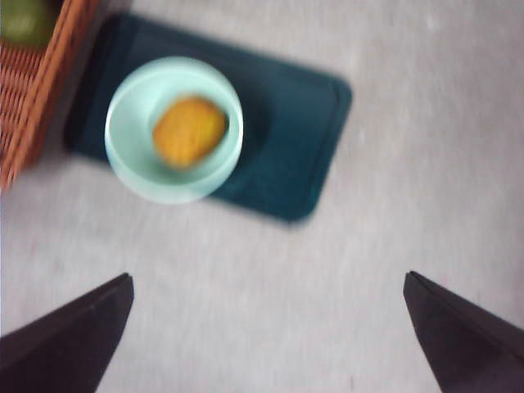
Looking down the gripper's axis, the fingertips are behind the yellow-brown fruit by 26.1 cm.
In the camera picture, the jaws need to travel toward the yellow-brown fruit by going up.
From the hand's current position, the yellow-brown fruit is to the left.
